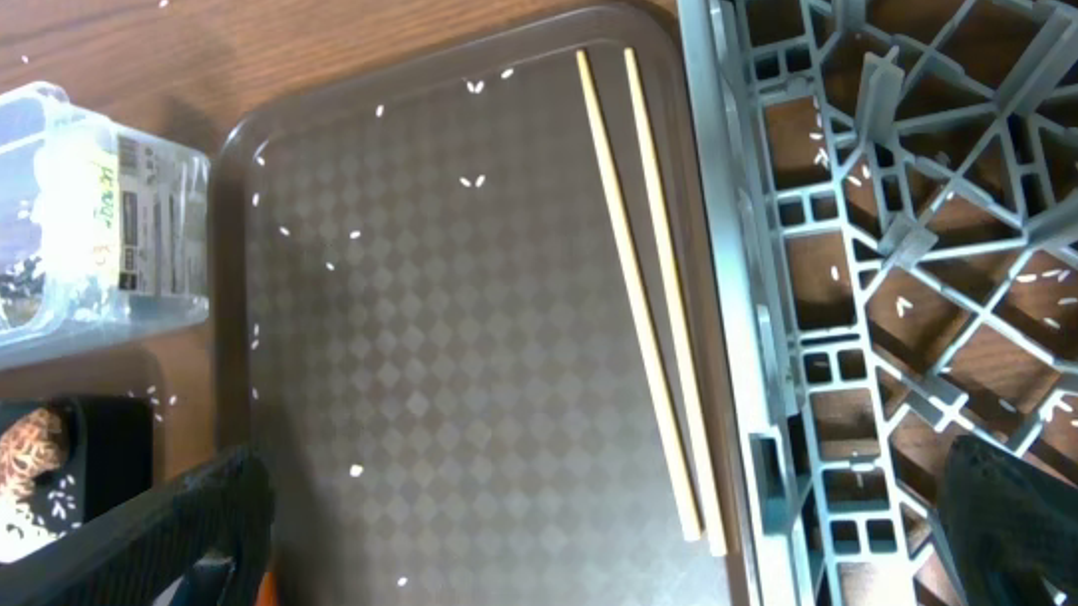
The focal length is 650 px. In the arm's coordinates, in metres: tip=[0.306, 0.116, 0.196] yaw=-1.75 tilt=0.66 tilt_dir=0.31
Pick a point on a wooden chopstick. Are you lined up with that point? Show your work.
Wooden chopstick: pixel (639, 301)
Spot straight below the gripper: (732, 423)
Error right in the image ≈ -0.058 m
Error up in the image ≈ 0.045 m
Image right, in the arm's axes = (cos(yaw), sin(yaw)) = (cos(-1.75), sin(-1.75)) = (-0.178, -0.984)
Image up, in the arm's axes = (-sin(yaw), cos(yaw)) = (0.984, -0.178)
Move = error right × image right + error up × image up = -0.058 × (-0.178, -0.984) + 0.045 × (0.984, -0.178) = (0.055, 0.049) m
New position = tip + move = (0.306, 0.116) + (0.055, 0.049) = (0.361, 0.165) m
Length of the move = √(0.055² + 0.049²) = 0.074 m
Lined up (within 0.02 m)? 0.074 ≥ 0.02, so no
